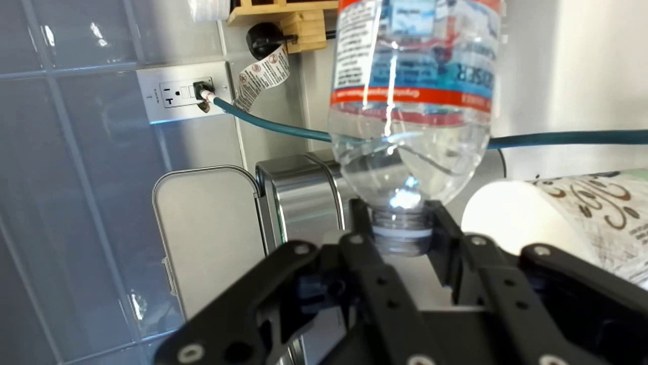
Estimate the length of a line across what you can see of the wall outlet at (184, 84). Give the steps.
True size ≈ 6.7 cm
Opposite edges: (182, 65), (189, 118)
Size in the image = √((189 − 182)² + (118 − 65)²) = 53 px
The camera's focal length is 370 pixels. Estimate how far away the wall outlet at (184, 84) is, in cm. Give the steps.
Distance = focal length × true size / size in the image = 370 × 6.7 / 53 = 46.8 cm
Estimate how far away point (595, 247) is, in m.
0.16
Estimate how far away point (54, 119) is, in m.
0.45
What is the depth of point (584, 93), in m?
0.25
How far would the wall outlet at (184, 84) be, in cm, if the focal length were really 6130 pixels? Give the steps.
Distance = focal length × true size / size in the image = 6130 × 6.7 / 53 = 774.9 cm
